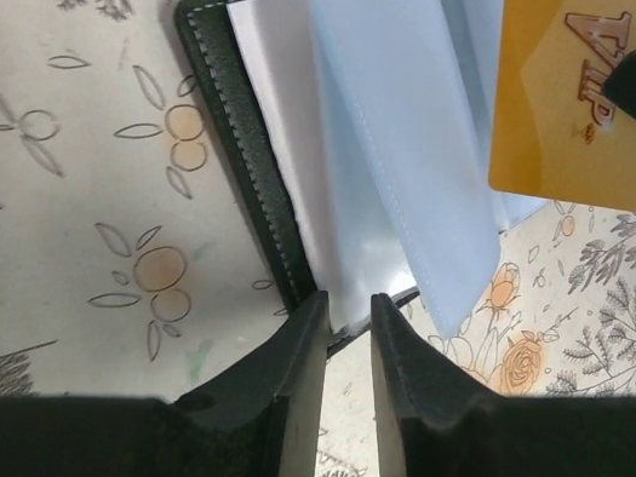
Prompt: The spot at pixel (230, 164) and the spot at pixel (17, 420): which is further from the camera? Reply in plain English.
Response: the spot at pixel (230, 164)

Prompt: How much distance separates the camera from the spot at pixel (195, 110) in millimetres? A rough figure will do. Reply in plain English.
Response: Its depth is about 132 mm.

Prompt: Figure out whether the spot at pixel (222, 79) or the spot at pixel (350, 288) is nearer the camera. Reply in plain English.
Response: The spot at pixel (222, 79) is nearer.

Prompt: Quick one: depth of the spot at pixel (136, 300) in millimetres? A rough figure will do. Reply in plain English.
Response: 130 mm, roughly.

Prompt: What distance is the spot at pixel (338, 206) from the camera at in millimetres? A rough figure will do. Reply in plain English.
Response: About 150 mm.

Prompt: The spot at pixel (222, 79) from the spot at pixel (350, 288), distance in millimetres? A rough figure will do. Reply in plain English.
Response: Straight line: 70 mm.

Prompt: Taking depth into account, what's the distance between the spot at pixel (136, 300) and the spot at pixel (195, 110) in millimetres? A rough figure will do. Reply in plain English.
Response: Approximately 49 mm.

